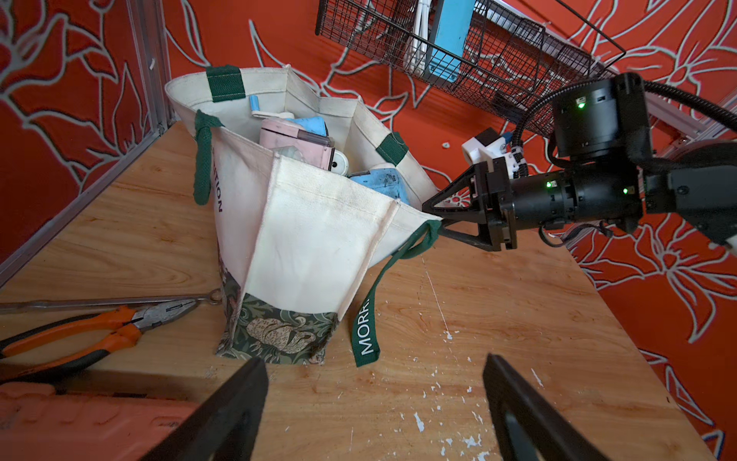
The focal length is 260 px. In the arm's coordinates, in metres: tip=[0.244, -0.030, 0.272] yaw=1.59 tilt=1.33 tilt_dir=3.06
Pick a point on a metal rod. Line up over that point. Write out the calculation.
Metal rod: pixel (138, 300)
Where the gripper would land: below the picture
Gap right in the picture ~ -0.195 m
Gap up in the picture ~ 0.130 m
Picture right, in the arm's axes = (cos(yaw), sin(yaw)) = (cos(1.59), sin(1.59)) = (-0.019, 1.000)
Picture up, in the arm's axes = (-sin(yaw), cos(yaw)) = (-1.000, -0.019)
Move = gap right * picture right + gap up * picture up = -0.195 * (-0.019, 1.000) + 0.130 * (-1.000, -0.019) = (-0.126, -0.197) m
New position = tip + move = (0.244, -0.030) + (-0.126, -0.197) = (0.118, -0.227) m
Length of the move = sqrt((-0.126)**2 + (-0.197)**2) = 0.234 m
Already lined up (within 0.02 m)? 0.234 >= 0.02, so no
